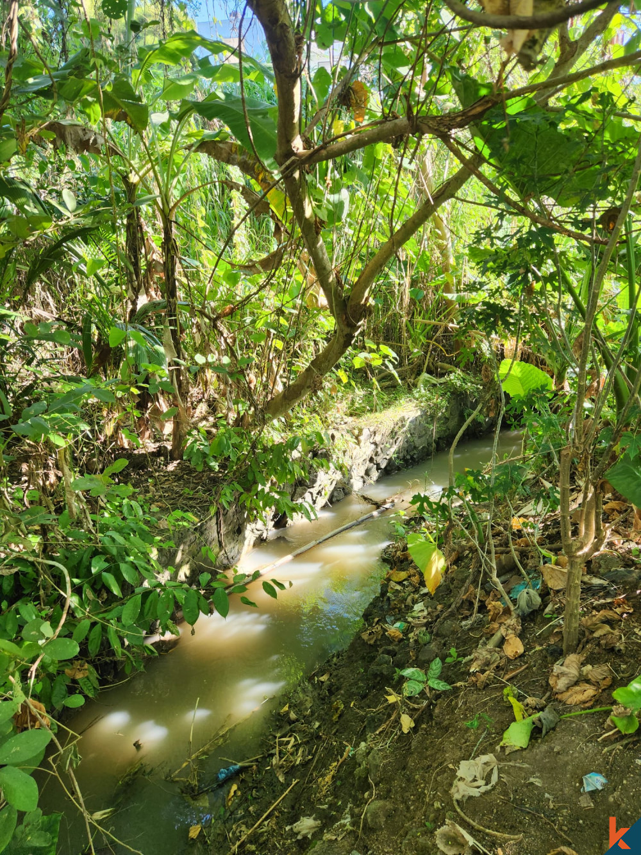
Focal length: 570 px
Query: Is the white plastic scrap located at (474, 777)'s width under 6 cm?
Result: nope
